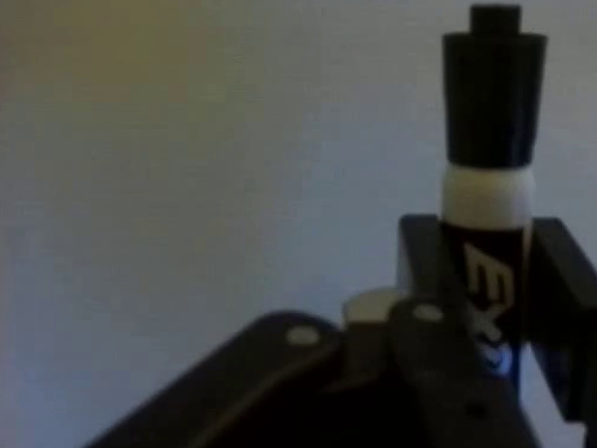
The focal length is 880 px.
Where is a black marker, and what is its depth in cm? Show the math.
Position in the image: (493, 56)
Edges: (443, 193), (533, 194)
Size in pixels = sqrt((533 - 443)^2 + (194 - 193)^2) = 90 px
Real size: about 1.5 cm
Distance = focal length * real size / size in pixels = 880 * 1.5 / 90 = 14.7 cm
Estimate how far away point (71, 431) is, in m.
0.22
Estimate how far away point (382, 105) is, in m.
0.21
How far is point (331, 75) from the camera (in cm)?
20.6
